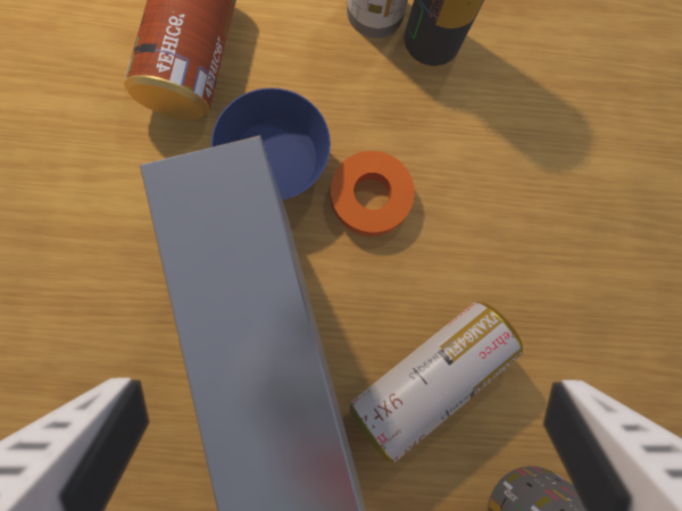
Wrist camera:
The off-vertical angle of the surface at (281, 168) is 90°.
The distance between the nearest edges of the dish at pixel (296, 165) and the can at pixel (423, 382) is 15.1 centimeters.
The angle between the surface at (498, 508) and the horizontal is 90°.
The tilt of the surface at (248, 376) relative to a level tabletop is 0°.
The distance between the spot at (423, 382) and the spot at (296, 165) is 20.5 centimeters.
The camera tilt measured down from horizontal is 82°.
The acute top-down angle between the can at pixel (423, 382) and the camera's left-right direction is 37°.
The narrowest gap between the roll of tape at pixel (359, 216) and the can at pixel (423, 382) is 8.7 centimeters.
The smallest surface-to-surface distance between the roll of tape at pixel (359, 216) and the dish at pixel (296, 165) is 1.2 centimeters.
